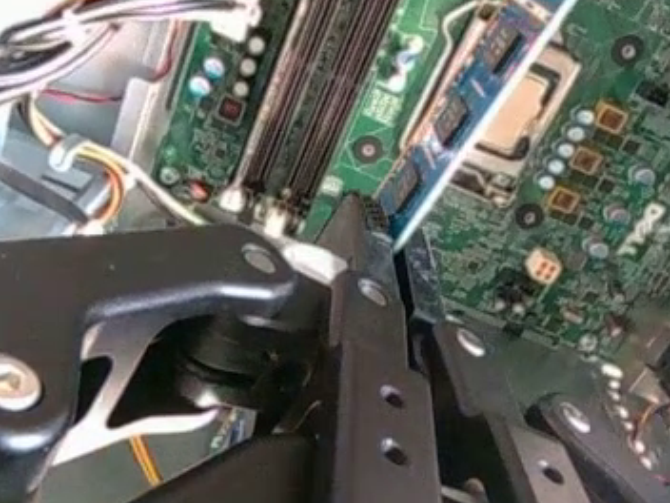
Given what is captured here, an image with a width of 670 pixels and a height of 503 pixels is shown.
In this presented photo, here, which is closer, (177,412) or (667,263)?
(177,412)

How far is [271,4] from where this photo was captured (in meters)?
0.291

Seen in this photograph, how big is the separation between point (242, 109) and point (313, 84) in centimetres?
3.0

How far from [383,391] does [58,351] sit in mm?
41

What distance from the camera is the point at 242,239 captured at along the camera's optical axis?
0.121 metres

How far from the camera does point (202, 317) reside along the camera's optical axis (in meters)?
0.109

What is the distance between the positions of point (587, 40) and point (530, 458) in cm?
23.6

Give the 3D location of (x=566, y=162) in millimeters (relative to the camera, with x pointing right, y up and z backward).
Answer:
(95, 36, -315)

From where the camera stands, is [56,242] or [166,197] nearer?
[56,242]

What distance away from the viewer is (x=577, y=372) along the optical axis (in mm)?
358

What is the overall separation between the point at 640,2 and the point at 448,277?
0.434 feet

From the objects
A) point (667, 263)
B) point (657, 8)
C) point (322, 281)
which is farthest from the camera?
point (667, 263)

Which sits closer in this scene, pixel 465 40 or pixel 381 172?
pixel 465 40

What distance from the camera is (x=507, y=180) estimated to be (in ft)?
1.042

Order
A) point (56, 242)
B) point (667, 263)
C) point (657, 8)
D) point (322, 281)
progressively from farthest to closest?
point (667, 263) > point (657, 8) > point (322, 281) > point (56, 242)

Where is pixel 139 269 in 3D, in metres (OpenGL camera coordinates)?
(-0.026, -0.002, -0.101)

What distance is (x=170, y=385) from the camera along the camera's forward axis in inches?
4.41

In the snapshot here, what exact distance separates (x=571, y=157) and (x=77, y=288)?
0.835 feet

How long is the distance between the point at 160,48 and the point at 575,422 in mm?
249

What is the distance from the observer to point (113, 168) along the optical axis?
30.1 cm

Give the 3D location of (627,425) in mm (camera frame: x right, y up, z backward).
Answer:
(129, -77, -330)

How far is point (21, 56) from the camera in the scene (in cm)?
24.8

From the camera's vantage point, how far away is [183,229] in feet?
0.378
